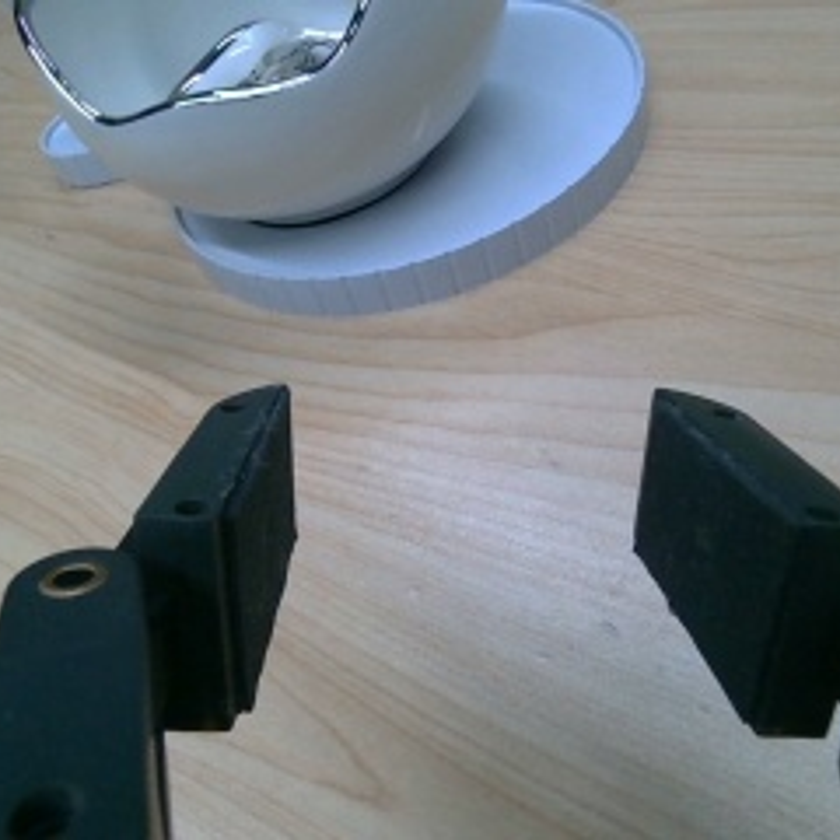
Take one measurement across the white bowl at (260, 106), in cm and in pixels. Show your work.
Real span ≈ 10.7 cm
Edge pixels: (61, 110), (463, 110)
Span in the image = 463 - 61 = 402 px
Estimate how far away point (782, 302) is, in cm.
18.8
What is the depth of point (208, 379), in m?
0.227
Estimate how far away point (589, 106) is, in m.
0.236
